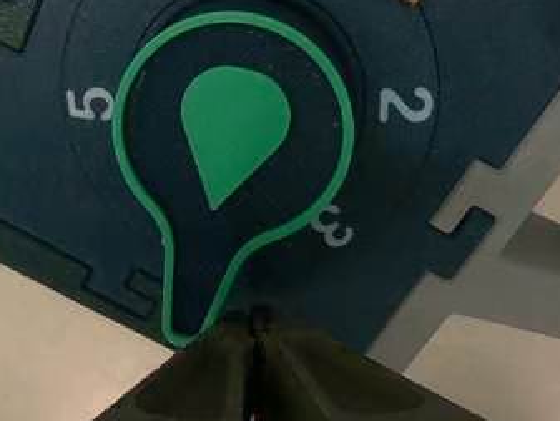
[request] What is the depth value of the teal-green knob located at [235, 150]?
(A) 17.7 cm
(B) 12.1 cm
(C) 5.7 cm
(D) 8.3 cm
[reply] B
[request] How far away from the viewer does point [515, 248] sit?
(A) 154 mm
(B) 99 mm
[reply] A
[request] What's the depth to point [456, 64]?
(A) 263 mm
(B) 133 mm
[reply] B
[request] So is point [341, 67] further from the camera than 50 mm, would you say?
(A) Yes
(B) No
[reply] A
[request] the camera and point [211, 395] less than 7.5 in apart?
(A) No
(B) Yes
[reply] B
